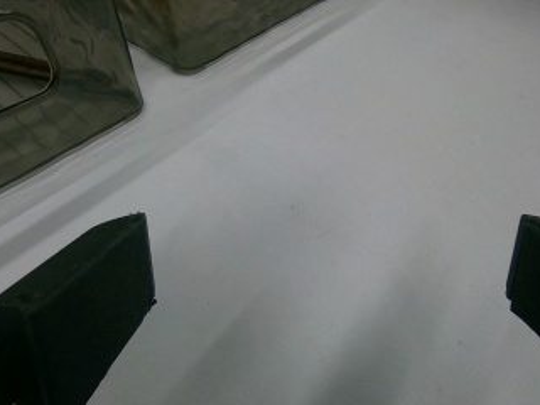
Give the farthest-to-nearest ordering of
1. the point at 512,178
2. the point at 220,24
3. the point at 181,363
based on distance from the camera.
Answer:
1. the point at 220,24
2. the point at 512,178
3. the point at 181,363

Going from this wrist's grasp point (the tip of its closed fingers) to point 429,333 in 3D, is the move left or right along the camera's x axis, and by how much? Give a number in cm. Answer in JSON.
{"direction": "right", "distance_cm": 4.0}

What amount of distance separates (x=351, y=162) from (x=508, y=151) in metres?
0.087

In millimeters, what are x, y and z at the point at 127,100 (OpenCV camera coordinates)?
(-68, -49, 181)

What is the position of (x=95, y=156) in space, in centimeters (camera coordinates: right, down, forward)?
(-8.0, -2.1, 17.4)

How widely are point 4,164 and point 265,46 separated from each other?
0.152m

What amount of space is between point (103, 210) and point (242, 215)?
0.187 feet

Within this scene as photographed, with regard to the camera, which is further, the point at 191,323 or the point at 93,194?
the point at 93,194

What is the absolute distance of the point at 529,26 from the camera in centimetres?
26.2

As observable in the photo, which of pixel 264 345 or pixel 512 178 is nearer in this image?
pixel 264 345

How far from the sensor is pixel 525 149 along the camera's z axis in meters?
0.184

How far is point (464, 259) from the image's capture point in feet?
0.478

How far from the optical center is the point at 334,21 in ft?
0.827

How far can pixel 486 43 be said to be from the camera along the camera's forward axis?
0.245 metres

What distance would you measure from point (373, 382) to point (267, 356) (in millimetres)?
36

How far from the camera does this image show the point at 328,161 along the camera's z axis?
0.175 meters

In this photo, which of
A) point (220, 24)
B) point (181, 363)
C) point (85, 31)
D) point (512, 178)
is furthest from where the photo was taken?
point (220, 24)

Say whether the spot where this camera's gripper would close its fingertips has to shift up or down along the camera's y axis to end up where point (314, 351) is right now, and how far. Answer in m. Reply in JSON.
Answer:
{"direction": "down", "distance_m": 0.044}

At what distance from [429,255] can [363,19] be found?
188mm

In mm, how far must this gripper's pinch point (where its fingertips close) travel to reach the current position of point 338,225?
43

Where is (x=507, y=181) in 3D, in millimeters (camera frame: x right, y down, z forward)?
(117, -10, 171)

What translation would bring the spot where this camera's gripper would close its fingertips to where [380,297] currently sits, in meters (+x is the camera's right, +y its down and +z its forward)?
(0.024, 0.029, 0.023)

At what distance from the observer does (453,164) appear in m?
0.176

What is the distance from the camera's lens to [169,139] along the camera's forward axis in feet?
0.594

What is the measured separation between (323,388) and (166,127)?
0.137 meters

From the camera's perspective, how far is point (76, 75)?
15.4 cm

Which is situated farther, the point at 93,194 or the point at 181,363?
the point at 93,194
